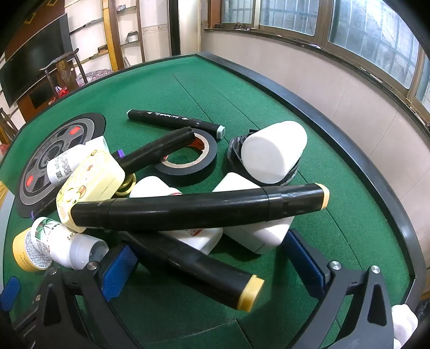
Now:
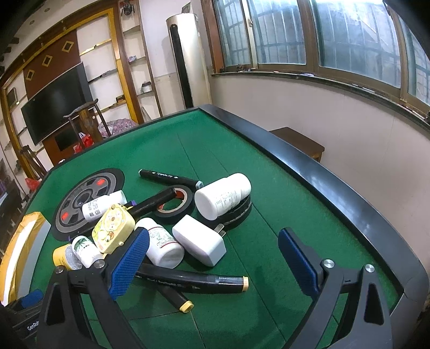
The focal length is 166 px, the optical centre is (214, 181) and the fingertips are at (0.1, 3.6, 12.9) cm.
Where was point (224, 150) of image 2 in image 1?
[237, 94]
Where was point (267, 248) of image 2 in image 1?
[320, 223]
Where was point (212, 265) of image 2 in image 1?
[259, 253]
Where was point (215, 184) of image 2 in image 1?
[271, 128]
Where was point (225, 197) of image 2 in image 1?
[290, 149]
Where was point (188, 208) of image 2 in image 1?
[211, 164]
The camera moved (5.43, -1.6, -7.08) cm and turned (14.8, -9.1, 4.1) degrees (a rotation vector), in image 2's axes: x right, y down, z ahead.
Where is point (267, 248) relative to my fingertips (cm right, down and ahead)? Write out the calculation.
In image 1: (320, 223)
Lens distortion: too large to triangulate
Estimated depth ≈ 15.9 cm
Right of the camera ≈ 5.7 cm
Down from the camera ≈ 7.2 cm
From the fingertips = (right, down, depth) - fingertips = (5.7, 7.2, 15.9) - (0.1, 3.6, 12.9) = (5.6, 3.6, 3.0) cm
Is that point where the fingertips would close? no
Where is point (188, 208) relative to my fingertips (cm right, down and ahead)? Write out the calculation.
In image 1: (211, 164)
Lens distortion: small
With the camera's turn undone = (211, 164) rotated by (-14.8, 9.1, -4.1) degrees = (238, 207)
Parallax in x = 238 - 188 = 50 px
Pixels from centre = 238 - 214 = 24 px
Depth = (focal length · move right - pixels from centre · move ahead) / parallax = (166 · 5.43 - 24 · (-7.08)) / 50 = (901.38 - (-169.92)) / 50 = 1071.3 / 50 = 21.4 cm
Right of the camera = (x - centre x) · depth / focal length = (188 - 214) · 21.4 / 166 = -3.4 cm
Down from the camera = (y - centre y) · depth / focal length = (208 - 181) · 21.4 / 166 = 3.5 cm
From the fingertips = (right, down, depth) - fingertips = (-3.4, 3.5, 21.4) - (0.1, 3.6, 12.9) = (-3.5, -0.1, 8.5) cm
Is that point where the fingertips would close? no
